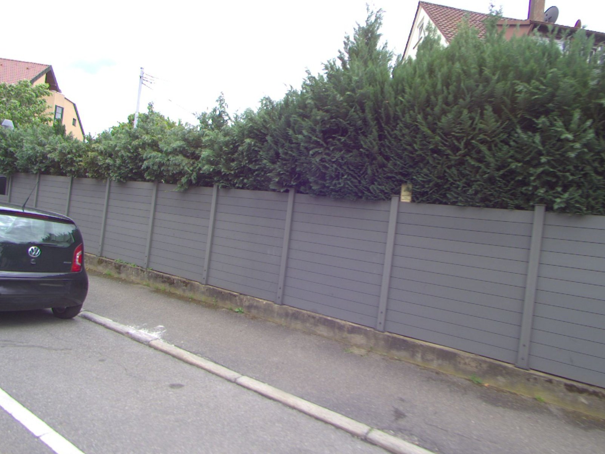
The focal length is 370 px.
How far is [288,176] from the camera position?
20.3 ft

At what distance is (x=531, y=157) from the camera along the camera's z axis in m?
4.36

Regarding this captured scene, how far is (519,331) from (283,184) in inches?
163

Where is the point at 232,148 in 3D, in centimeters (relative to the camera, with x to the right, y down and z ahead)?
(-129, -140, 701)

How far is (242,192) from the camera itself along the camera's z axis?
689 centimetres

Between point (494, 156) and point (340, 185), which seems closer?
point (494, 156)

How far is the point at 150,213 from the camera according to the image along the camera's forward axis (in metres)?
8.26

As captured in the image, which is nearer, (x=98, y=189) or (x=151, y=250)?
(x=151, y=250)

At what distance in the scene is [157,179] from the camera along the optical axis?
27.6 ft

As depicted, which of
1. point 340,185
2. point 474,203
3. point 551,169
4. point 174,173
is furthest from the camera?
point 174,173

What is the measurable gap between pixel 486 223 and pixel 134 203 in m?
7.31

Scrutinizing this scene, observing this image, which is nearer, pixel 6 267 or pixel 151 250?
pixel 6 267

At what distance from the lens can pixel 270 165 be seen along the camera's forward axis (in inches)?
241

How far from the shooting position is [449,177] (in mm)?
4805

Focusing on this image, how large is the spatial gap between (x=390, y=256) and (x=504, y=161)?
6.07 feet

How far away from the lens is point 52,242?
224 inches

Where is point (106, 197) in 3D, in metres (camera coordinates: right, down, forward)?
(-4.67, -0.68, 9.11)

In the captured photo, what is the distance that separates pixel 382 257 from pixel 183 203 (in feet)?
14.5

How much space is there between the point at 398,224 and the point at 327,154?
4.82ft

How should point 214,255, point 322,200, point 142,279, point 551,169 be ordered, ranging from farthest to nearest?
point 142,279 > point 214,255 > point 322,200 > point 551,169

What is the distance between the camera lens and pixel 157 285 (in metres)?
7.80

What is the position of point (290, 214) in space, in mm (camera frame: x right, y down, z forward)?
(-192, -192, 6206)

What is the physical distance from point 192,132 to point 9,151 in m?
7.55
